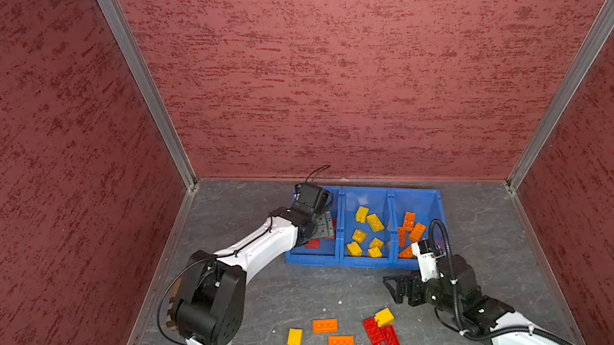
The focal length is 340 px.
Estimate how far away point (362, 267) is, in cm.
100.2
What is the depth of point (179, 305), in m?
0.520
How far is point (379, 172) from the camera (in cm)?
124.9
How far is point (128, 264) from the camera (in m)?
0.922
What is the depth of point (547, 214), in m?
1.087
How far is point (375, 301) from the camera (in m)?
0.952
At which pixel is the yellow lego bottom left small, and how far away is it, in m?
(295, 337), 0.859 m
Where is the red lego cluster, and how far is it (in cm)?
(383, 339), 86.3 cm
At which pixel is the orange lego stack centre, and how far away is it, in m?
(334, 342), 0.868 m
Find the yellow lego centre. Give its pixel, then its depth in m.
(384, 317), 0.891 m
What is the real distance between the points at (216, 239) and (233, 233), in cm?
5.4
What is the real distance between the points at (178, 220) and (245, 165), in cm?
30.3
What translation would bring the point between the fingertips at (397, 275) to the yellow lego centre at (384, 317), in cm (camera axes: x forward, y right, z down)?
3.7, -2.8, 11.8
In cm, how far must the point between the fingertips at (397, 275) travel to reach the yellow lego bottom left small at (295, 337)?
30.3
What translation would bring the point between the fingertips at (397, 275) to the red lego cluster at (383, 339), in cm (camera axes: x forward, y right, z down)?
0.9, -3.4, 16.5
